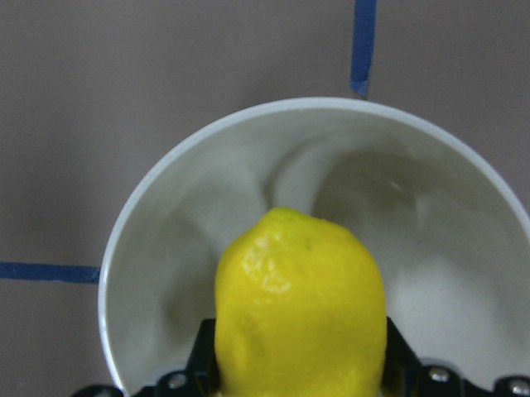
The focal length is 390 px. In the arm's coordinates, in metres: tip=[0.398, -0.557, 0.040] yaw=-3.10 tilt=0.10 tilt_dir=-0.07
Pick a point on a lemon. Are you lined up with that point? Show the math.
Lemon: pixel (301, 326)
Where the gripper would land: (297, 298)
Offset right in the image ≈ 0.004 m
Offset up in the image ≈ 0.024 m, after correcting for the viewing angle (in raw pixels, the point is below the landing spot)
Image right, in the arm's axes = (cos(yaw), sin(yaw)) = (cos(-3.10), sin(-3.10)) = (-0.999, -0.042)
Image up, in the arm's axes = (-sin(yaw), cos(yaw)) = (0.042, -0.999)
Move = offset right · image right + offset up · image up = 0.004 · (-0.999, -0.042) + 0.024 · (0.042, -0.999) = (-0.003, -0.024) m
Goal = tip + move = (0.398, -0.557) + (-0.003, -0.024) = (0.395, -0.581) m
Distance to move = √((-0.003)² + (-0.024)²) = 0.024 m
Lined up (within 0.02 m)? 0.024 ≥ 0.02, so no
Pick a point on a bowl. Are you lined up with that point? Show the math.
Bowl: pixel (368, 167)
Where the gripper would land: (297, 298)
Offset right in the image ≈ 0.034 m
Offset up in the image ≈ 0.069 m
Image right, in the arm's axes = (cos(yaw), sin(yaw)) = (cos(-3.10), sin(-3.10)) = (-0.999, -0.042)
Image up, in the arm's axes = (-sin(yaw), cos(yaw)) = (0.042, -0.999)
Move = offset right · image right + offset up · image up = 0.034 · (-0.999, -0.042) + 0.069 · (0.042, -0.999) = (-0.031, -0.070) m
Goal = tip + move = (0.398, -0.557) + (-0.031, -0.070) = (0.367, -0.627) m
Distance to move = √((-0.031)² + (-0.070)²) = 0.077 m
Lined up (within 0.02 m)? 0.077 ≥ 0.02, so no
